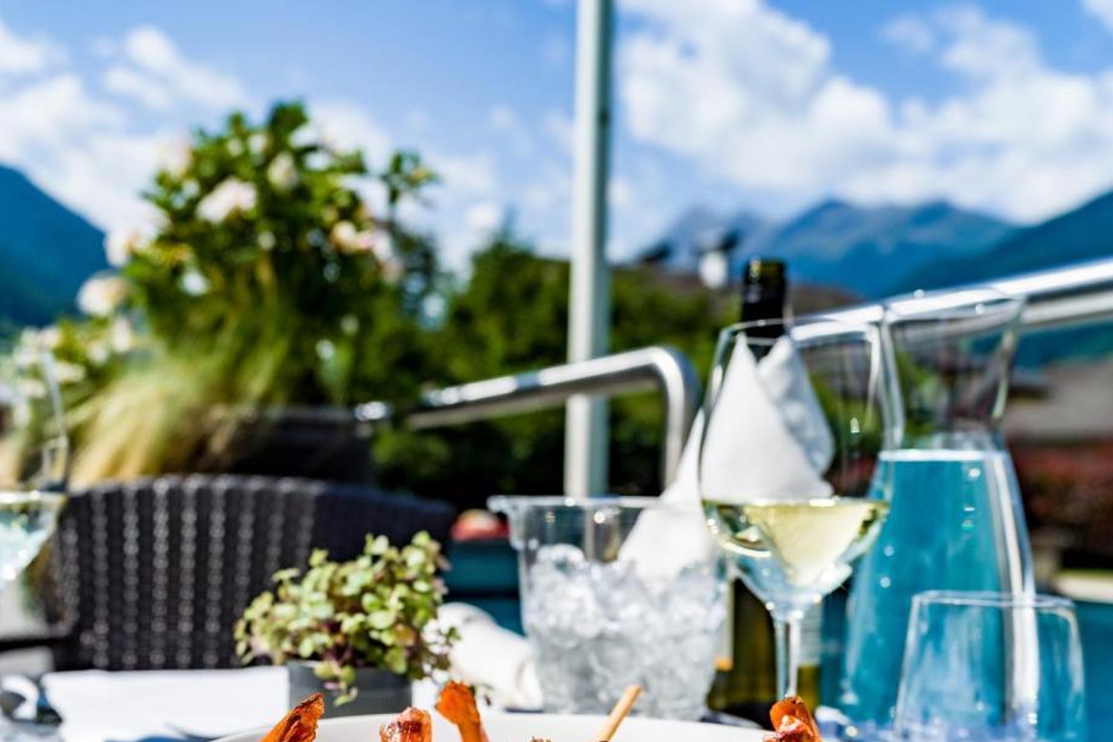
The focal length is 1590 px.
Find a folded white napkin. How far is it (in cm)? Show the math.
Position in the image: (737, 458)
Edges: (643, 576), (805, 366)
Size in the image = sqrt((805 - 643)**2 + (576 - 366)**2) = 265 px
Real size ~ 13.5 cm
Distance from the camera = focal length * real size / size in the image = 1590 * 13.5 / 265 = 81.0 cm
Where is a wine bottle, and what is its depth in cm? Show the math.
Position in the image: (745, 605)
Edges: (757, 720), (767, 256)
Size in the image = sqrt((767 - 757)**2 + (720 - 256)**2) = 464 px
Real size ~ 29.9 cm
Distance from the camera = focal length * real size / size in the image = 1590 * 29.9 / 464 = 102.5 cm
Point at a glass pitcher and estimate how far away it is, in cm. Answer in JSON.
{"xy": [934, 495], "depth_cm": 86.0}
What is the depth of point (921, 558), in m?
0.869
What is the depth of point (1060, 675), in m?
0.752
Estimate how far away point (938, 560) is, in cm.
86.5
